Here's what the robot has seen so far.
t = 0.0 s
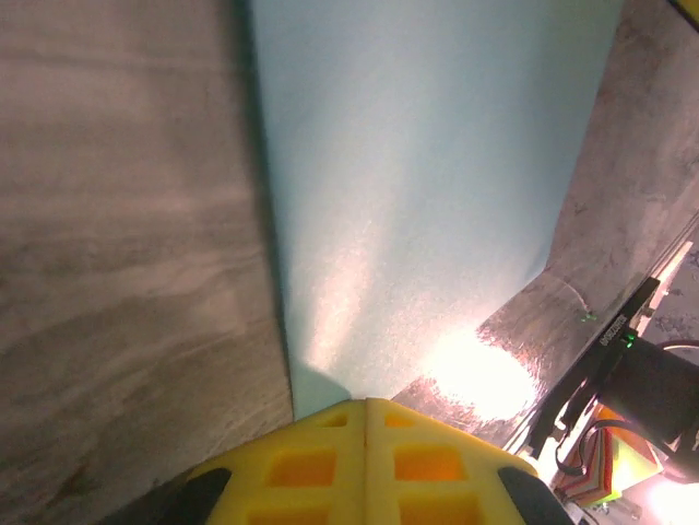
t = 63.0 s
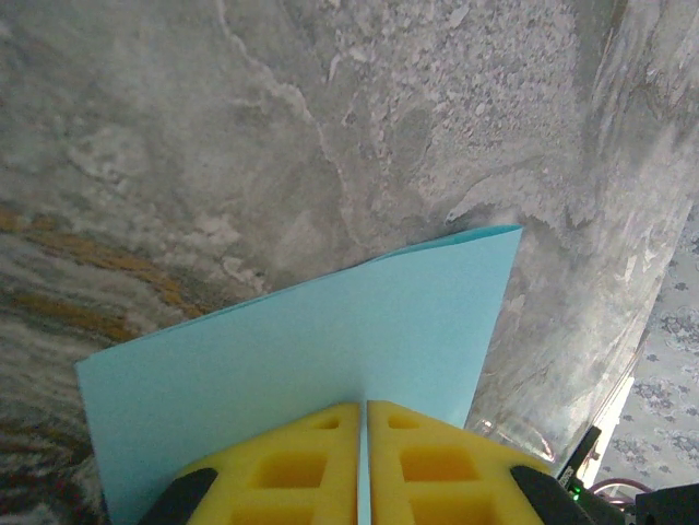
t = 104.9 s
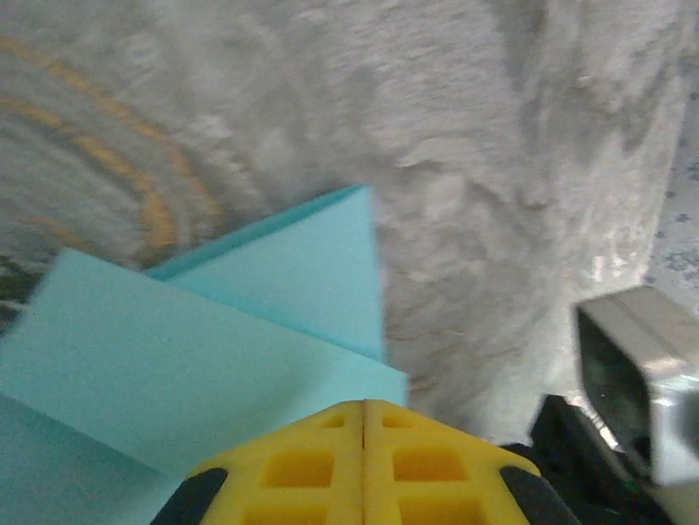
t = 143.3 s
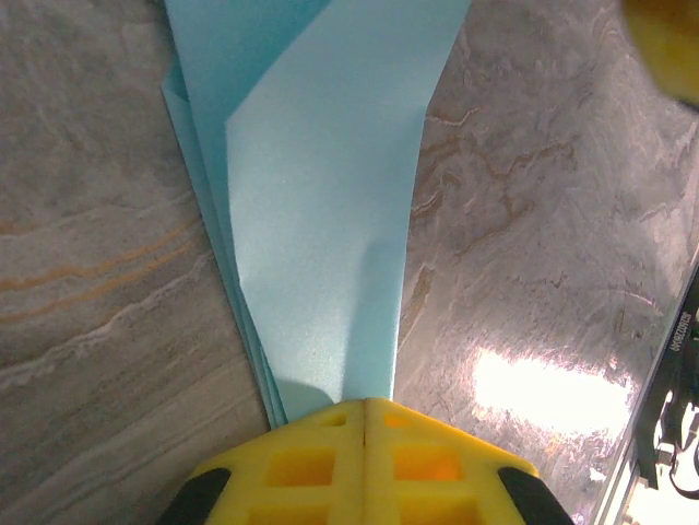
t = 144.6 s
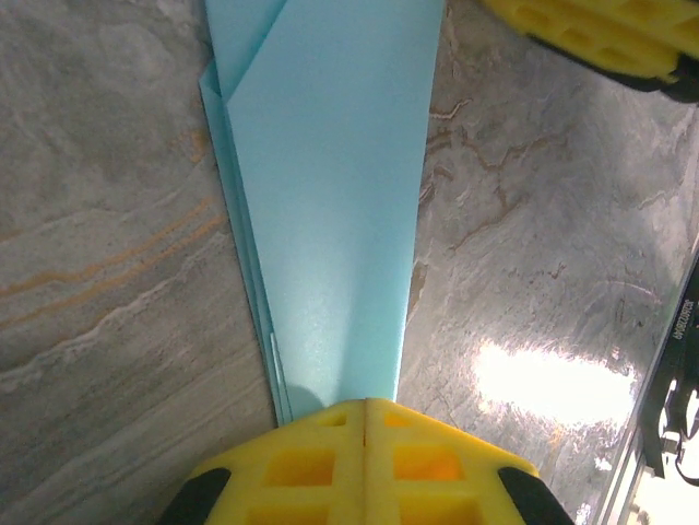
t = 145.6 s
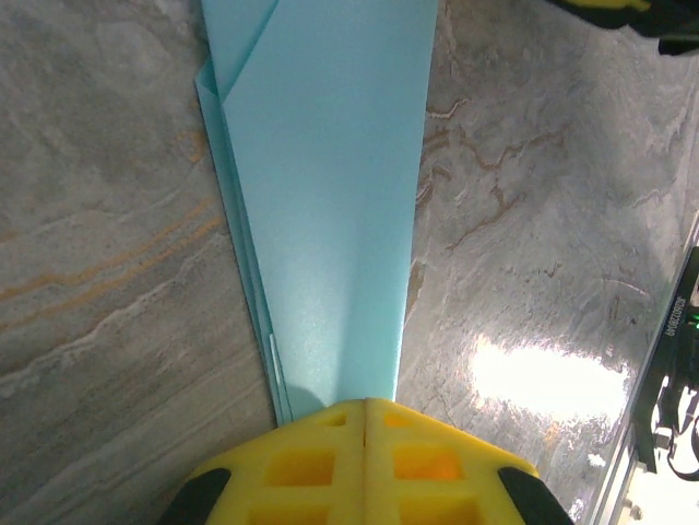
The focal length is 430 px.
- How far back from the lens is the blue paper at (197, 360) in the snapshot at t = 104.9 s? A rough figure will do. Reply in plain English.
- Somewhere near 8 centimetres.
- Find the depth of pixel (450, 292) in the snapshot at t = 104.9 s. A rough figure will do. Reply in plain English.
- That's 16 centimetres.
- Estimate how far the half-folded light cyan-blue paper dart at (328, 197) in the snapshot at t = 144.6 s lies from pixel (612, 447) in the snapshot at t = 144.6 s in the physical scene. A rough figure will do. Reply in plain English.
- Around 25 centimetres.
